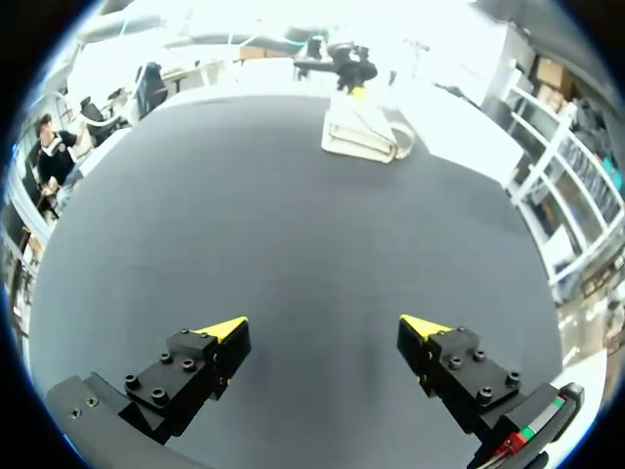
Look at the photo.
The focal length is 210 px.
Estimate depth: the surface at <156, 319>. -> 163 millimetres
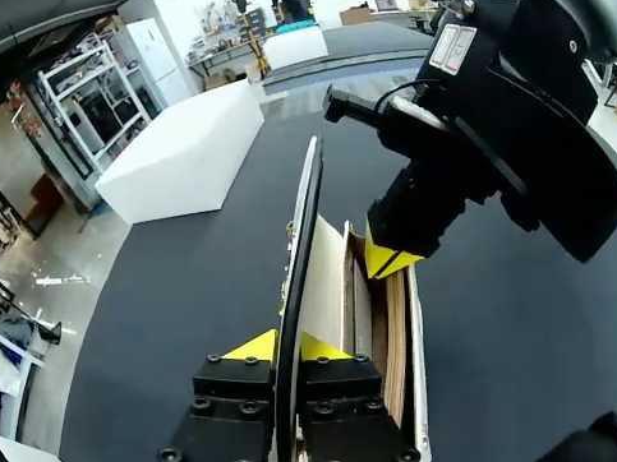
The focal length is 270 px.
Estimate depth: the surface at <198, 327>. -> 345 millimetres
